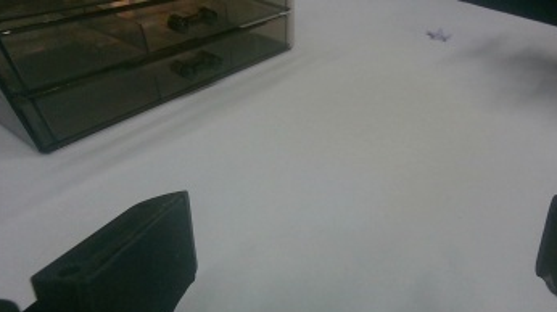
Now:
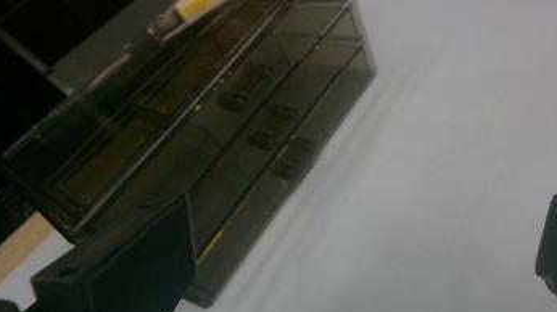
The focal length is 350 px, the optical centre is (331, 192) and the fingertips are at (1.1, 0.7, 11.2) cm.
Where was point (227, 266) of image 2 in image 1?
[86, 123]
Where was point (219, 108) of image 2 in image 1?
out of view
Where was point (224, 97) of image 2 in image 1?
out of view
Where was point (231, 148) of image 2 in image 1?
[140, 5]
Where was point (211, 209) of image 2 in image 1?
[78, 45]
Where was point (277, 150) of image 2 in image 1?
[185, 44]
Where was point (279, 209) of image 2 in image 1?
[164, 102]
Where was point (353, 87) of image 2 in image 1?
[268, 45]
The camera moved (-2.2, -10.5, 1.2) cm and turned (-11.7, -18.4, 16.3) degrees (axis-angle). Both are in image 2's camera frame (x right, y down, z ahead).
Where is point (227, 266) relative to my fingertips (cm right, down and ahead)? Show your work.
Match in image 1: (86, 123)
Lens distortion: small
Without the rotation = (86, 123) rotated by (11.7, 18.4, -16.3) degrees = (203, 113)
Shift in y = 113 - 266 = -153 px
Pixels from centre = 113 - 192 = -79 px
Depth = (focal length × move down - pixels from centre × move ahead) / shift = (350 × (-10.5) - (-79) × 1.2) / (-153) = (-3675 - (-94.8)) / (-153) = -3580.2 / (-153) = 23.4 cm
Right of the camera = (x - centre x) × depth / focal length = (227 - 331) × 23.4 / 350 = -7.0 cm
Down from the camera = (y - centre y) × depth / focal length = (266 - 192) × 23.4 / 350 = 4.9 cm
From the fingertips = (right, down, depth) - fingertips = (-7.0, 4.9, 23.4) - (1.1, 0.7, 11.2) = (-8.1, 4.2, 12.2) cm
If I closed now, would that point be between the fingertips? no
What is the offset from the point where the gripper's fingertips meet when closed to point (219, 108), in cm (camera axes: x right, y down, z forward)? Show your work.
Match in image 1: out of view, so can't triangulate
Estimated depth ≈ 19.6 cm
Right of the camera = (x - centre x) × depth / focal length = (219 - 331) × 19.6 / 350 = -6.3 cm
Down from the camera = (y - centre y) × depth / focal length = (108 - 192) × 19.6 / 350 = -4.7 cm
From the fingertips = (right, down, depth) - fingertips = (-6.3, -4.7, 19.6) - (1.1, 0.7, 11.2) = (-7.4, -5.4, 8.4) cm
If I closed now, would that point be between the fingertips? no
